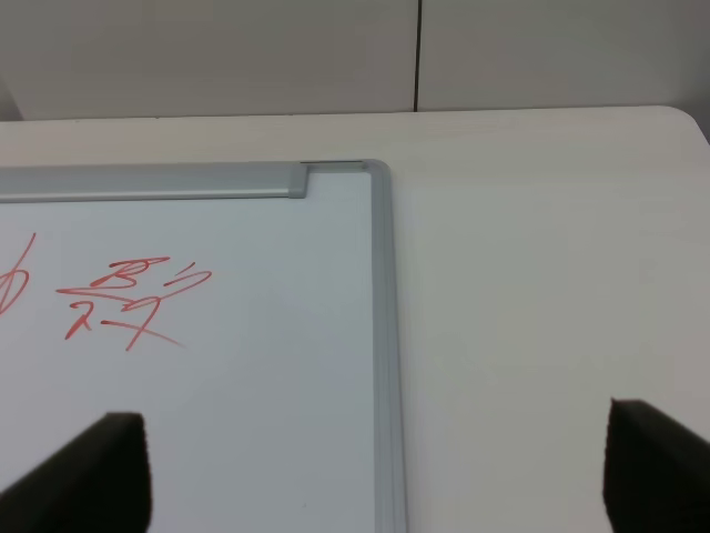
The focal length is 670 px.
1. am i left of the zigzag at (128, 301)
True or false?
False.
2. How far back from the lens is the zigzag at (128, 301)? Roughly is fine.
50 centimetres.
